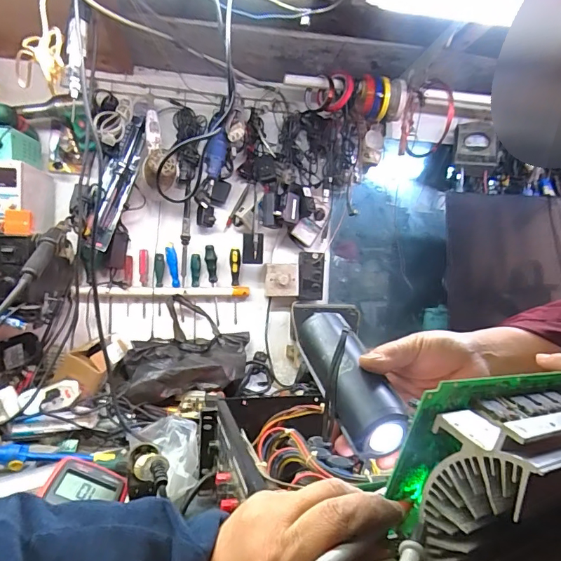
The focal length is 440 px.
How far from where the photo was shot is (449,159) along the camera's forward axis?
4.218ft

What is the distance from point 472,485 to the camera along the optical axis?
25.3 cm

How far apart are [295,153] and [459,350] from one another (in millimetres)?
869

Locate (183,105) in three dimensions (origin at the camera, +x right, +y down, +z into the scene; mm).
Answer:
(-254, -458, 1144)

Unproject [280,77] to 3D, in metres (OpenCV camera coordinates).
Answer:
(0.001, -0.520, 1.120)

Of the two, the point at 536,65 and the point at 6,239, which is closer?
the point at 6,239

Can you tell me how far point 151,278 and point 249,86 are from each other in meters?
0.573

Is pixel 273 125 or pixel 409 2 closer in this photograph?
pixel 409 2

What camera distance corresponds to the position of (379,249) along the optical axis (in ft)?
4.236

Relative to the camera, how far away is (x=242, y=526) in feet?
0.829

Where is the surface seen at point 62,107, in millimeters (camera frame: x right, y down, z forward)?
(-510, -403, 1020)

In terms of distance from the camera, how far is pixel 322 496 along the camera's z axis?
257 millimetres

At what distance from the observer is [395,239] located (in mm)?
1315

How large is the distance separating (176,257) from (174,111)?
0.386m

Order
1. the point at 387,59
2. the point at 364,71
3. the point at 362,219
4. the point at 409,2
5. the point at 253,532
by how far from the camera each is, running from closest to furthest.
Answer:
1. the point at 253,532
2. the point at 409,2
3. the point at 387,59
4. the point at 364,71
5. the point at 362,219

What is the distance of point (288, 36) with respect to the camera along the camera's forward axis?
93.1 centimetres

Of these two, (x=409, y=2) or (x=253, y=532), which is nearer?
(x=253, y=532)

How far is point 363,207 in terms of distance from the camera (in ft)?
4.137

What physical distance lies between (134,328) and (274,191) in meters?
0.512

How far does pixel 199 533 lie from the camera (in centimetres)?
27.5

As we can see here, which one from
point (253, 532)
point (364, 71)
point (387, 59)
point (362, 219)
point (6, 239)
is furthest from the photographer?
point (362, 219)

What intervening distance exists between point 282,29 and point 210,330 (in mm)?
728

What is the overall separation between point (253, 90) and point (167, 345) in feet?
2.322
